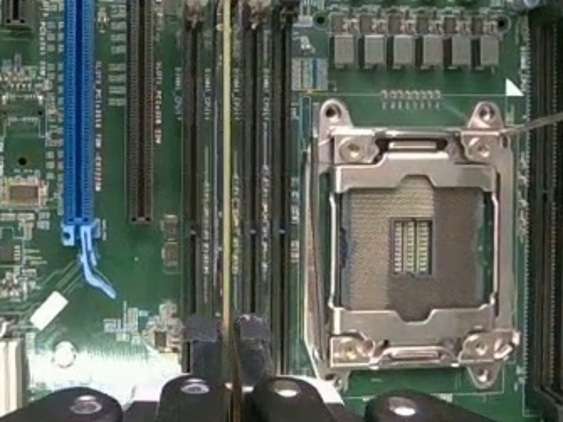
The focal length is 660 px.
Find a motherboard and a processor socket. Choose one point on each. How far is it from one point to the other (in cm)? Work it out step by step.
Motherboard: at (31, 263), depth ≈ 22.4 cm
Processor socket: at (409, 242), depth ≈ 23.1 cm
Offset across the image ≈ 13.1 cm
Depth offset = 23.1 - 22.4 = 0.7 cm
Total distance = √(offset across the image² + depth offset²) = √(13.1² + 0.7²) = 13.1 cm
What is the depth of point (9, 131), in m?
0.223
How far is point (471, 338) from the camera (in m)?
0.229
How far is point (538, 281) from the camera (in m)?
0.232
